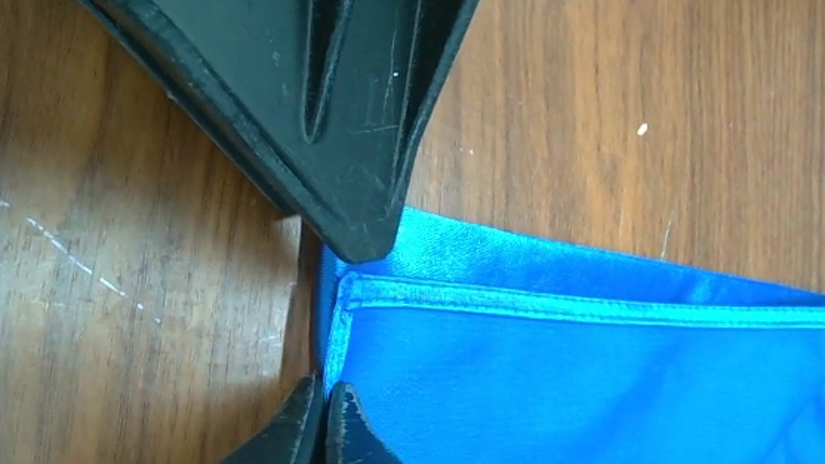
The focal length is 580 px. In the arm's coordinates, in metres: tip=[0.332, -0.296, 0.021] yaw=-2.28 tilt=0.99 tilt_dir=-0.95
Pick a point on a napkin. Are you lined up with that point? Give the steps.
Napkin: pixel (588, 414)
Where the gripper would land if lowered vertically: (321, 393)
Gap right in the image: about 0.089 m
Gap up in the image: about -0.009 m
Image right, in the arm's axes = (cos(yaw), sin(yaw)) = (cos(-2.28), sin(-2.28)) = (-0.651, -0.759)
Image up, in the arm's axes = (-sin(yaw), cos(yaw)) = (0.759, -0.651)
Move = gap right * image right + gap up * image up = 0.089 * (-0.651, -0.759) + (-0.009) * (0.759, -0.651) = (-0.065, -0.062) m
Target = tip + move = (0.332, -0.296) + (-0.065, -0.062) = (0.267, -0.358) m
Distance to move = sqrt((-0.065)^2 + (-0.062)^2) = 0.090 m
Lined up (within 0.02 m)? 0.090 >= 0.02, so no
